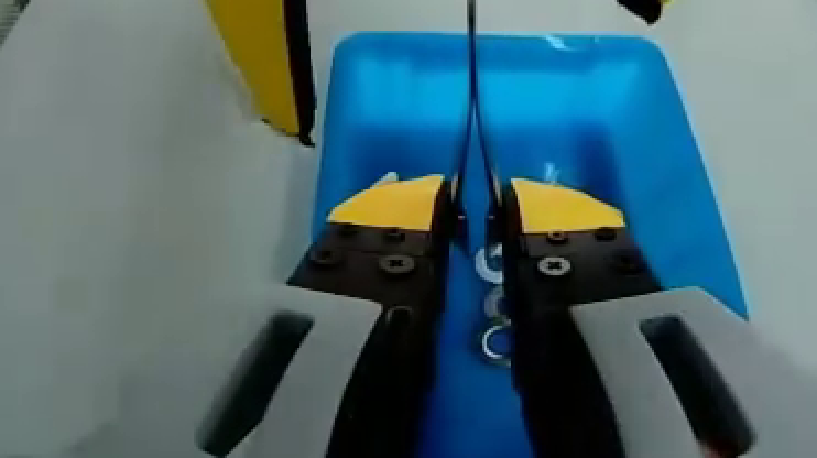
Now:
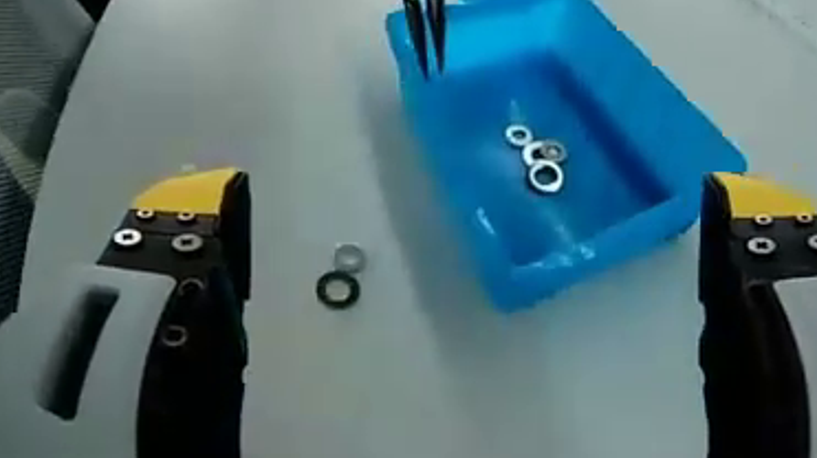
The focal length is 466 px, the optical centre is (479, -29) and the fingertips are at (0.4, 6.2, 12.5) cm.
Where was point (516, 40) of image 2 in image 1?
[567, 105]
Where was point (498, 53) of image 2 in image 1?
[543, 117]
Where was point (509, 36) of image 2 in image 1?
[561, 98]
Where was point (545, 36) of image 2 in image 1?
[601, 108]
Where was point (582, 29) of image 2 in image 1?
[644, 110]
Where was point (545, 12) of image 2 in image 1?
[609, 76]
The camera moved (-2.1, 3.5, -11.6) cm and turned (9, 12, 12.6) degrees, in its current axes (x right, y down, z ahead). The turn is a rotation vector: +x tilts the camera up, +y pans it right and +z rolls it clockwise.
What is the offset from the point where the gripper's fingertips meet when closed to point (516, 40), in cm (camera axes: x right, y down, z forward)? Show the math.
Same point in image 1: (567, 105)
Lens distortion: small
With the camera's turn undone = (567, 105) rotated by (-9, -12, -12.6) degrees = (507, 171)
Disparity in y = 171 - 40 = 131 px
Pixels from centre = 171 - (-29) = 200 px
Depth = (focal length * move down - pixels from centre * move ahead) / disparity = (466 * 3.5 - 200 * (-11.6)) / 131 = (1631 - (-2320)) / 131 = 3951 / 131 = 30.2 cm
Right of the camera = (x - centre x) * depth / focal length = (516 - 479) * 30.2 / 466 = 2.4 cm
Down from the camera = (y - centre y) * depth / focal length = (40 - (-29)) * 30.2 / 466 = 4.5 cm
Offset = (right, down, depth) - fingertips = (2.4, 4.5, 30.2) - (0.4, 6.2, 12.5) = (2.0, -1.7, 17.7) cm
Would closing now pinch that exact spot? no
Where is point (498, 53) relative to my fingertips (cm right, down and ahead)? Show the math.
Same point in image 1: (543, 117)
Lens distortion: small
With the camera's turn undone = (543, 117) rotated by (-9, -12, -12.6) degrees = (487, 191)
Disparity in y = 191 - 53 = 138 px
Pixels from centre = 191 - (-29) = 220 px
Depth = (focal length * move down - pixels from centre * move ahead) / disparity = (466 * 3.5 - 220 * (-11.6)) / 138 = (1631 - (-2552)) / 138 = 4183 / 138 = 30.3 cm
Right of the camera = (x - centre x) * depth / focal length = (498 - 479) * 30.3 / 466 = 1.2 cm
Down from the camera = (y - centre y) * depth / focal length = (53 - (-29)) * 30.3 / 466 = 5.3 cm
Offset = (right, down, depth) - fingertips = (1.2, 5.3, 30.3) - (0.4, 6.2, 12.5) = (0.8, -0.9, 17.8) cm
Would closing now pinch that exact spot? no
